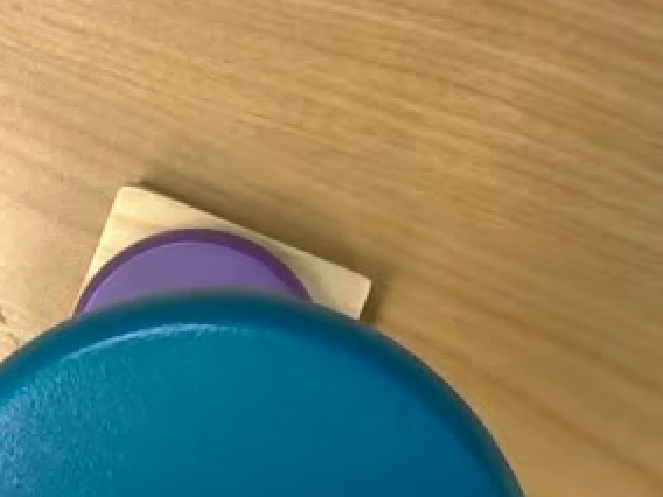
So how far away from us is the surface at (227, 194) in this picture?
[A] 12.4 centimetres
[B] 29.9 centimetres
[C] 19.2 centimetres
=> [B] 29.9 centimetres
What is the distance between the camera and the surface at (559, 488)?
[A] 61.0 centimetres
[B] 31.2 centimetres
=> [B] 31.2 centimetres
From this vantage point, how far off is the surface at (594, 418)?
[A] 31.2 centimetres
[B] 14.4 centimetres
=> [A] 31.2 centimetres
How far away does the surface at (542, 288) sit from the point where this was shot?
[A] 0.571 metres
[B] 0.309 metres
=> [B] 0.309 metres
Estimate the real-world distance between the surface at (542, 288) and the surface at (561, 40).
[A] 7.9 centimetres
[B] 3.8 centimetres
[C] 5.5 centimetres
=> [A] 7.9 centimetres
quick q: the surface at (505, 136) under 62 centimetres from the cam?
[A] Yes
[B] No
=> [A] Yes
